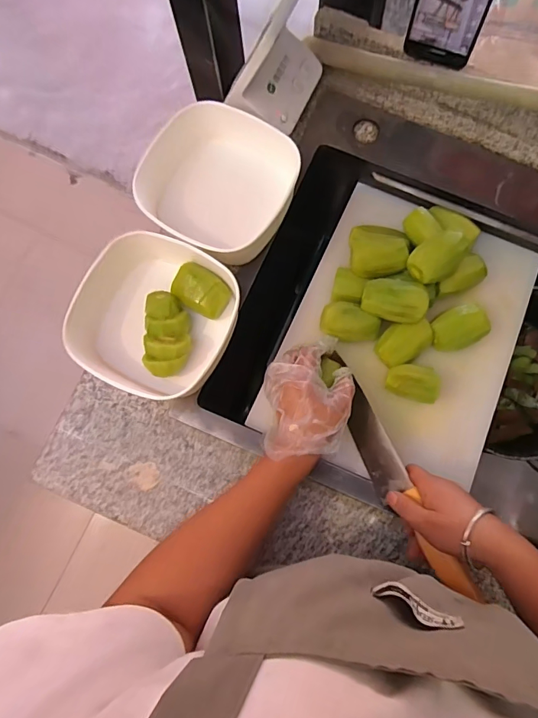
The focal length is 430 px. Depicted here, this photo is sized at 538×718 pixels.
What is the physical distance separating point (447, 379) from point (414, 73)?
1.150 feet

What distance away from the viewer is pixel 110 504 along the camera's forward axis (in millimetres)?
482

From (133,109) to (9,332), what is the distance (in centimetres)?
80.2

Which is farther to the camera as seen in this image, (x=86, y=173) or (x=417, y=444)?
(x=86, y=173)

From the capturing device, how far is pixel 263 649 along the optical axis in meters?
0.20

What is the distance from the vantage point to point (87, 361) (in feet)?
1.60

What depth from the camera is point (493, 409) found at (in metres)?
0.49

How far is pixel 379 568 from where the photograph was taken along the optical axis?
0.33m

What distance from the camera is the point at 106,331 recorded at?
50.7 cm

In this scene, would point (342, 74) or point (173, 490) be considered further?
point (342, 74)

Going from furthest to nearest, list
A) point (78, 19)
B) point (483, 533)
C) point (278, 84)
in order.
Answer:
point (78, 19), point (278, 84), point (483, 533)

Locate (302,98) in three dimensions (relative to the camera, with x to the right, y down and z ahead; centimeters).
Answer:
(4.5, -31.6, 54.6)

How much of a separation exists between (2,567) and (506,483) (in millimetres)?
1450

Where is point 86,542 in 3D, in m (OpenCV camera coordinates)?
(-0.506, 0.518, 1.239)

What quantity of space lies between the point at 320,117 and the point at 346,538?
1.675 feet

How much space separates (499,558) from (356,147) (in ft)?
1.62

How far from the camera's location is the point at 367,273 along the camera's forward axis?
1.652ft

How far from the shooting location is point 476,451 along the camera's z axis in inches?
18.75

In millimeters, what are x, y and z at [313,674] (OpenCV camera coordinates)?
(21, 144, 189)

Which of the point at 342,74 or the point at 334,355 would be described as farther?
the point at 342,74

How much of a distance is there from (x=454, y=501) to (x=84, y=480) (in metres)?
0.39

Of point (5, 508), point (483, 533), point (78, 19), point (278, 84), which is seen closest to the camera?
point (483, 533)

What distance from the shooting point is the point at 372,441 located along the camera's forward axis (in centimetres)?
46.1
